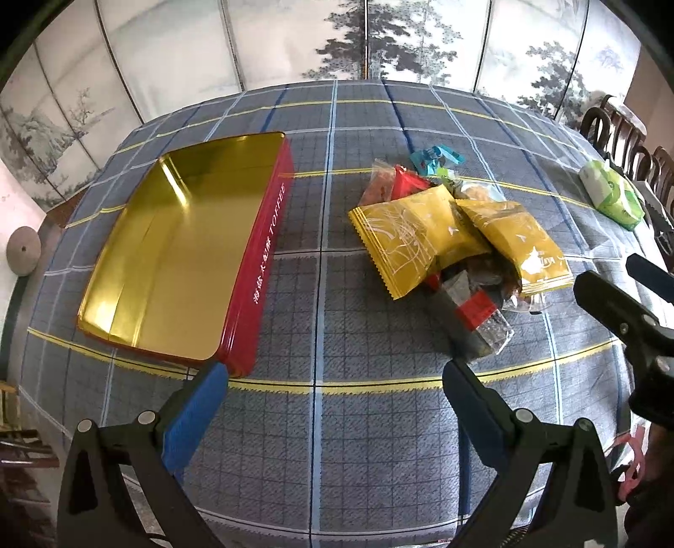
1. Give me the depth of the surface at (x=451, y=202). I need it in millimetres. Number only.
192
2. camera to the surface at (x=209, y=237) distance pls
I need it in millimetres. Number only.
234
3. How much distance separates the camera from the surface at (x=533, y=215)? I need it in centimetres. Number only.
23
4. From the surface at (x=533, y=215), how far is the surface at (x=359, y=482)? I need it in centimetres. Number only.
32
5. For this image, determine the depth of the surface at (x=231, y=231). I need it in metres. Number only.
0.23
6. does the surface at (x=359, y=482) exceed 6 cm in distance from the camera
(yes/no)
Yes
